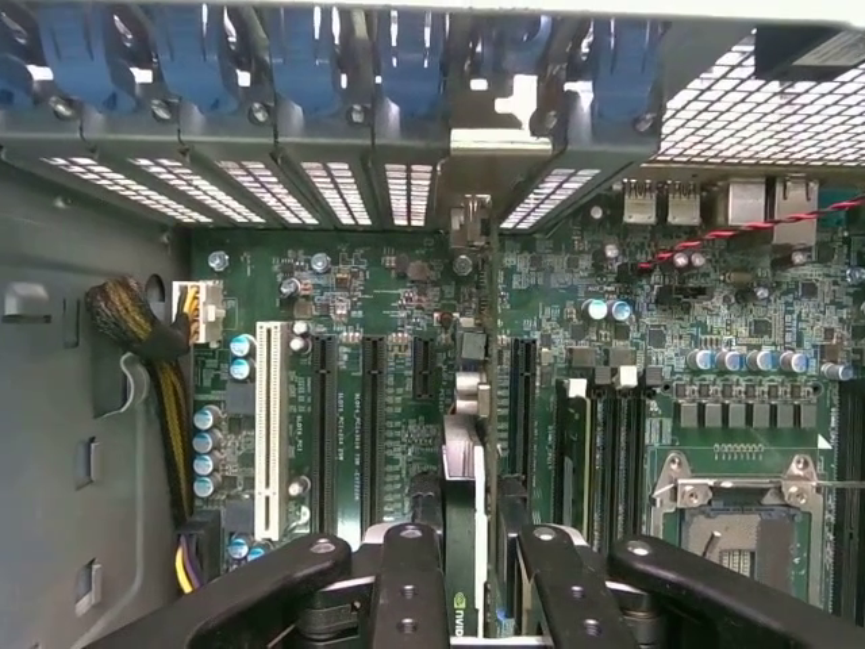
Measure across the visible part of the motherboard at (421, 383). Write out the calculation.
Real size ≈ 27.5 cm
Endpoints: (193, 369), (838, 411)
Size in pixels = √((838 - 193)² + (411 - 369)²) = 646 px
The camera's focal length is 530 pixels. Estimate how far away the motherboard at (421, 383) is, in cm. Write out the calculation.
Distance = focal length · real size / size in pixels = 530 · 27.5 / 646 = 22.6 cm
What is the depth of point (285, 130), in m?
0.112
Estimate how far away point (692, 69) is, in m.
0.104
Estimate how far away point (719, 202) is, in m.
0.203
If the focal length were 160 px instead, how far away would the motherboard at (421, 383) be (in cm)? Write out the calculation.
Distance = focal length · real size / size in pixels = 160 · 27.5 / 646 = 6.8 cm
